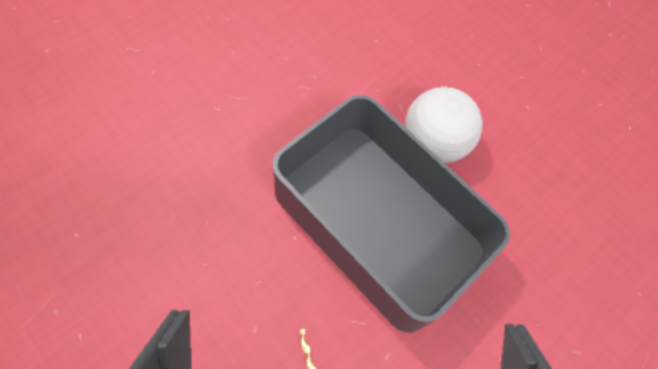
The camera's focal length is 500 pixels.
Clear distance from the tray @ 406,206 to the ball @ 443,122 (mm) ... 6 mm
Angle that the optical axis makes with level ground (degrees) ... 66 degrees
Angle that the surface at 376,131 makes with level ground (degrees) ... 89 degrees
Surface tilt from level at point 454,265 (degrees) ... 0 degrees
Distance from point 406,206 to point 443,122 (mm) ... 69 mm
